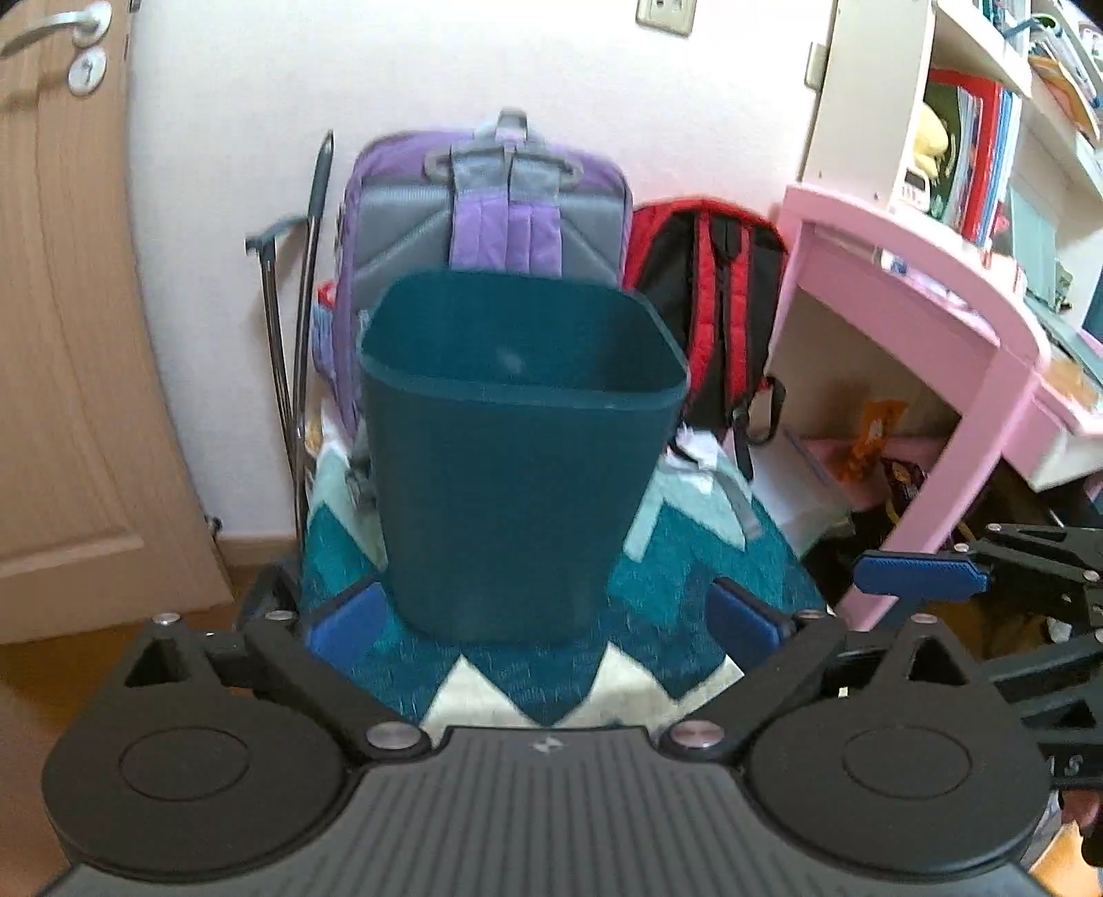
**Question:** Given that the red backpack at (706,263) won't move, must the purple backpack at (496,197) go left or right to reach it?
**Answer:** right

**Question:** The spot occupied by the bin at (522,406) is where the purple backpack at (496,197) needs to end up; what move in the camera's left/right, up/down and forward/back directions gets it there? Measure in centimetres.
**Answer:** 3.4 centimeters to the right, 21.5 centimeters down, 15.2 centimeters back

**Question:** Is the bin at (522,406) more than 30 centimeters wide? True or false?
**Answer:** false

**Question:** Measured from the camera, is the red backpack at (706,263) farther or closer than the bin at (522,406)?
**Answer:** farther

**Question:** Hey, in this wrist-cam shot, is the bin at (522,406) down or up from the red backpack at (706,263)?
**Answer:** down

